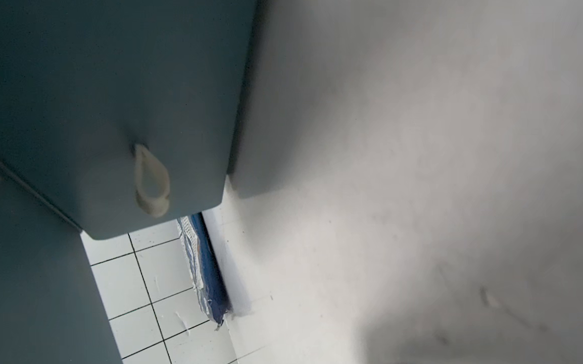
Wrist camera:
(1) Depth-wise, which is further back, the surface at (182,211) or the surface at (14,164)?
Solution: the surface at (182,211)
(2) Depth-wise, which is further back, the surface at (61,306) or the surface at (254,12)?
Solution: the surface at (61,306)
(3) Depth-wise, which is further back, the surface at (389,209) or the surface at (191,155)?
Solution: the surface at (191,155)
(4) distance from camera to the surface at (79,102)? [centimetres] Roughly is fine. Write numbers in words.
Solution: ten centimetres
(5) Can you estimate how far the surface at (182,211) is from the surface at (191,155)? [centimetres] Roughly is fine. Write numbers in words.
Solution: six centimetres
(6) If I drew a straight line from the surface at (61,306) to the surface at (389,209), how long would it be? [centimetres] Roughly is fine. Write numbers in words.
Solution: thirteen centimetres
